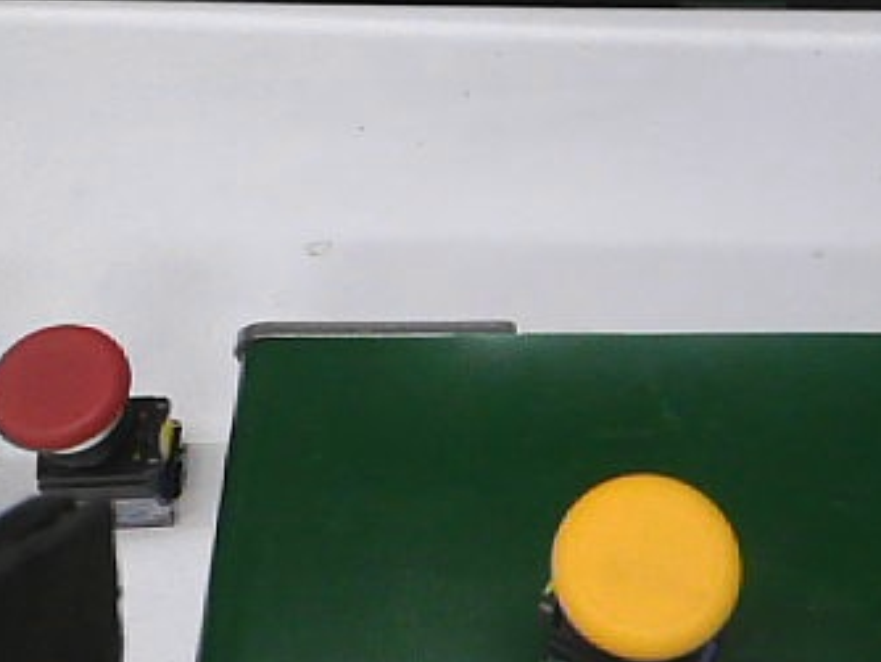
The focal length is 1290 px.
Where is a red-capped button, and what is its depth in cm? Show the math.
Position in the image: (61, 378)
Edges: (59, 325), (59, 449)
Apparent size = 449 − 325 = 124 px
Actual size ≈ 3.6 cm
Distance from the camera = focal length × actual size ÷ apparent size = 1290 × 3.6 ÷ 124 = 37.5 cm
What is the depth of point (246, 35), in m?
0.517
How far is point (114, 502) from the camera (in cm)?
39.1
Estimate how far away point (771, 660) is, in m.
0.322
